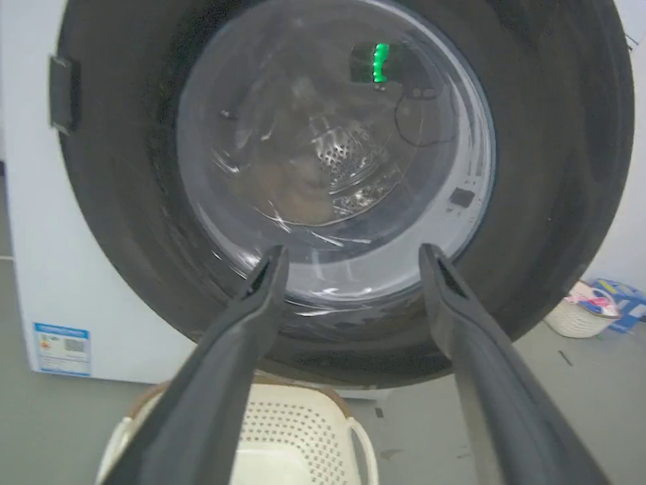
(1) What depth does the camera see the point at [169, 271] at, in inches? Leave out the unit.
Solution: 15.5
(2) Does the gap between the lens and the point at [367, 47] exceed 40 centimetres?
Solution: No
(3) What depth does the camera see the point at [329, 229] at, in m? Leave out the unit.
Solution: 0.454
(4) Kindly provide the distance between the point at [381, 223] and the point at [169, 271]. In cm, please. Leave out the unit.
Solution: 26.6
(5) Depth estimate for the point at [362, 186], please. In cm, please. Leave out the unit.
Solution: 42.8
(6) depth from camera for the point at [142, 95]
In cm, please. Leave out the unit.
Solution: 30.9
